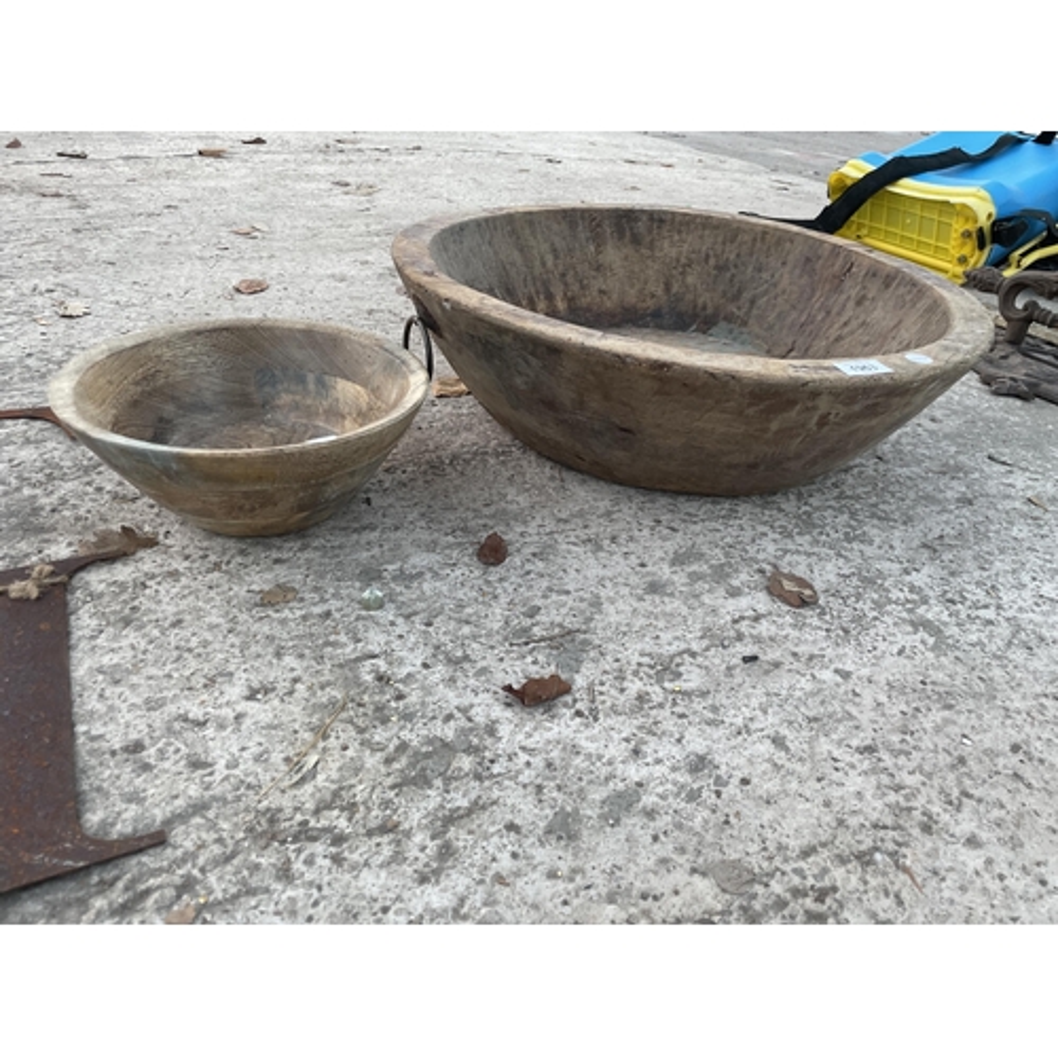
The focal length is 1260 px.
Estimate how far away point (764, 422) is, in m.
0.915
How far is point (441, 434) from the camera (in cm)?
113.8
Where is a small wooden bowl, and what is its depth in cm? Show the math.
Pixel: (244, 417)
Opposite edges: (53, 409), (413, 417)
Apparent span = √((413 − 53)² + (417 − 409)²) = 360 px
True span ≈ 28.2 cm
Distance = focal length × true span / apparent span = 1260 × 28.2 / 360 = 98.7 cm
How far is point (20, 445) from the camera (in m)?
1.057
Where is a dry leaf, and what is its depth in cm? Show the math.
Pixel: (117, 542)
Opposite edges: (77, 546), (157, 538)
Apparent span = √((157 − 77)² + (546 − 538)²) = 80 px
True span ≈ 6.1 cm
Distance = focal length × true span / apparent span = 1260 × 6.1 / 80 = 96.1 cm
